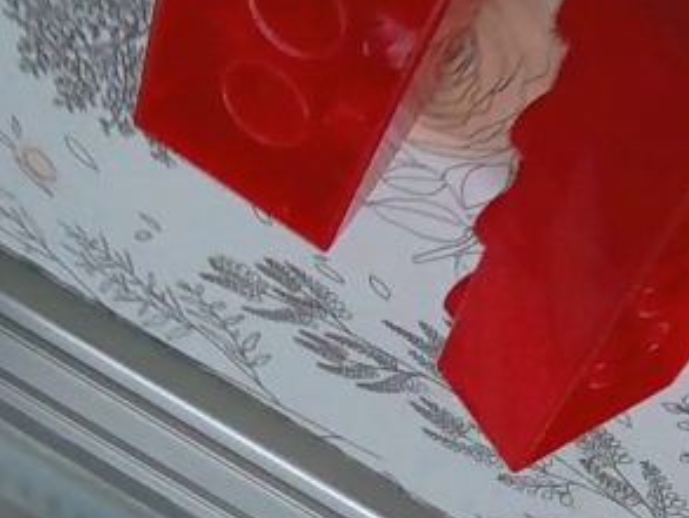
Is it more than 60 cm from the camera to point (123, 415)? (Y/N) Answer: N
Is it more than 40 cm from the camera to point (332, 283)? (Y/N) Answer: N
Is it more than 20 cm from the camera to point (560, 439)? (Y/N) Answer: N
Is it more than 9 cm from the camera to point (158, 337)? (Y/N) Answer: Y
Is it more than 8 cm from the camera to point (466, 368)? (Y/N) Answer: Y
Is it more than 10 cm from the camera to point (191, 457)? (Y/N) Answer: Y
